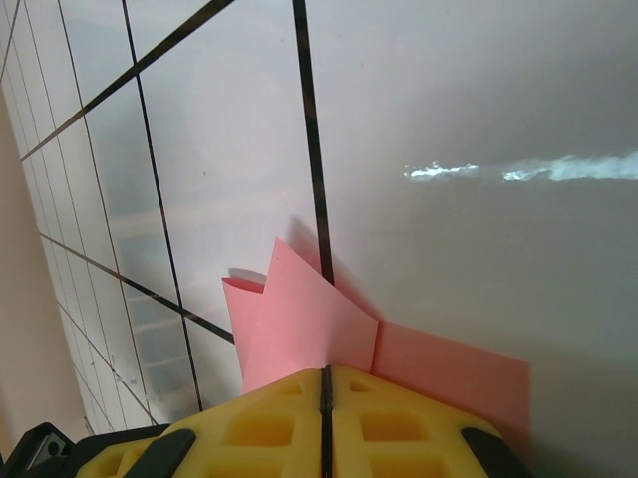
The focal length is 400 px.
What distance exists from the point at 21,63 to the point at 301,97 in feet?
1.297

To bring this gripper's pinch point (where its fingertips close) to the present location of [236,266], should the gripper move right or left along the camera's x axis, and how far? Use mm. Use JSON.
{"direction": "left", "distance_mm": 28}

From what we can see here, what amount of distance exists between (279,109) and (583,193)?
6.4 cm

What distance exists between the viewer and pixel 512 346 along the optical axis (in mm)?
61

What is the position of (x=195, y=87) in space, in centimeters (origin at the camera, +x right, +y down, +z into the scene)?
(-3.7, -4.7, 11.9)

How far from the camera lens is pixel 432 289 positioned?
0.230ft

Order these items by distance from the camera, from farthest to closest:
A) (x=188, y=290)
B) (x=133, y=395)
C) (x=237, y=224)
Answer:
(x=133, y=395), (x=188, y=290), (x=237, y=224)

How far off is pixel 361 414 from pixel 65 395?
0.715 meters

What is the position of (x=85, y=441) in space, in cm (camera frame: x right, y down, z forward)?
(-9.4, 8.0, 15.7)

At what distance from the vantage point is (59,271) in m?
0.477

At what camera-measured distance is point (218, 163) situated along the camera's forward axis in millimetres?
118

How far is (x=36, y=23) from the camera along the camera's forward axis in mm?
268

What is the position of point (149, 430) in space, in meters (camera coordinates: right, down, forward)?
(-0.070, 0.078, 0.161)

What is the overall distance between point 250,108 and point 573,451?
3.74 inches

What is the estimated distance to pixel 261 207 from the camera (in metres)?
0.106

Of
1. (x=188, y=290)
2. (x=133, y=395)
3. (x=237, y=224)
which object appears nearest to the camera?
(x=237, y=224)

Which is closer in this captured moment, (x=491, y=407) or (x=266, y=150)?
(x=491, y=407)

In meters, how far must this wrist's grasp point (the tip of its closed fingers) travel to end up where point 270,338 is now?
0.027

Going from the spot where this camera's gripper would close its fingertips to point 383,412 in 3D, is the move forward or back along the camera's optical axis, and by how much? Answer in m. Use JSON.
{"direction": "back", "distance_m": 0.023}

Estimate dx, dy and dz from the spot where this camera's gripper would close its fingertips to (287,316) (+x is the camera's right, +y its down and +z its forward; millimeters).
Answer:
(-10, -15, 12)

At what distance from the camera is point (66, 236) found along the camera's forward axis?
37.7 cm

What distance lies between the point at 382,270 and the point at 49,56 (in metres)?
0.296

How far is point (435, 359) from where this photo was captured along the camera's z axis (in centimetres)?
7.3

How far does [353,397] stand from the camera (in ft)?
0.241

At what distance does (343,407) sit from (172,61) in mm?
117
